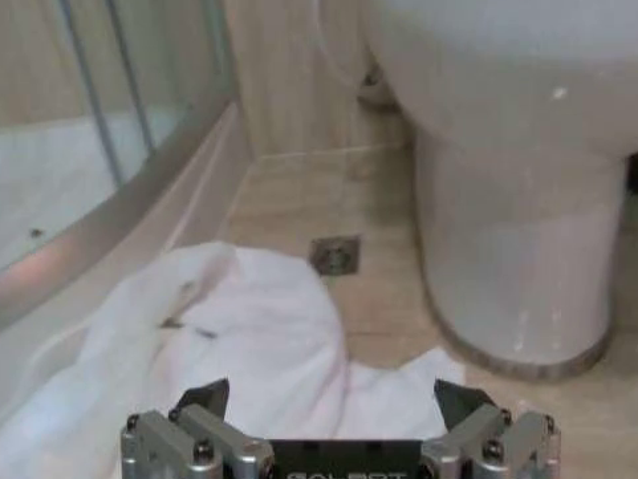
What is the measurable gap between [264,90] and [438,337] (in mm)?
629

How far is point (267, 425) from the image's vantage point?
52.3 centimetres

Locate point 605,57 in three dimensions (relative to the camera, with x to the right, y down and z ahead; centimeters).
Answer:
(20.2, -9.6, 30.8)

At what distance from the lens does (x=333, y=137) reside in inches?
41.62

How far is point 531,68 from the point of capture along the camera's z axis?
1.057 ft

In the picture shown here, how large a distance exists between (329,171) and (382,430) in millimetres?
567

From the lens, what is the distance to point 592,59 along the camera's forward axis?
12.13 inches

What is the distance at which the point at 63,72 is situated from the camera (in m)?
1.079

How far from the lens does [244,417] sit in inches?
20.90

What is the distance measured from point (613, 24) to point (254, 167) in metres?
0.884

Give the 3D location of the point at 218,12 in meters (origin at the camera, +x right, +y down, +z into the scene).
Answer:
(-0.229, -0.386, 0.979)

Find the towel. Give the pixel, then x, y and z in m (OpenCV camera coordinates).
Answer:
[242,361], at (-0.104, 0.123, 0.578)

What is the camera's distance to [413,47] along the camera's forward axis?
0.372 meters

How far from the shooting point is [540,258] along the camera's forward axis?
0.490m

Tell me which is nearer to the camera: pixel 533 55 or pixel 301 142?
pixel 533 55

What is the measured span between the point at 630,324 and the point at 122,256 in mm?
765

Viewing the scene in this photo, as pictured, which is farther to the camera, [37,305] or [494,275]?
[37,305]

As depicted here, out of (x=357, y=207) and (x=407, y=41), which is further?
(x=357, y=207)
